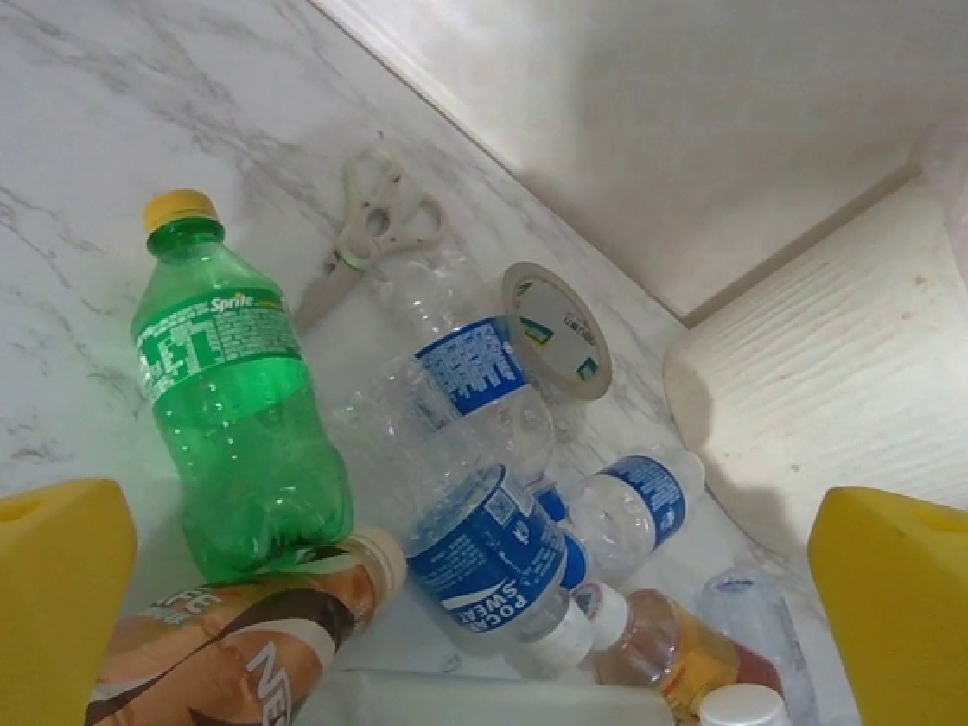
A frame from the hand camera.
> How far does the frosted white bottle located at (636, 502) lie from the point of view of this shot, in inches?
approx. 14.9in
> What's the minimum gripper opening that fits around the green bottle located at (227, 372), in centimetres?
approx. 5.6cm
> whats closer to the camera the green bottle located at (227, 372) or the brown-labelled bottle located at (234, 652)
the brown-labelled bottle
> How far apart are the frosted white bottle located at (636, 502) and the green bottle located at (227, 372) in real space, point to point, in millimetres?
approx. 242mm
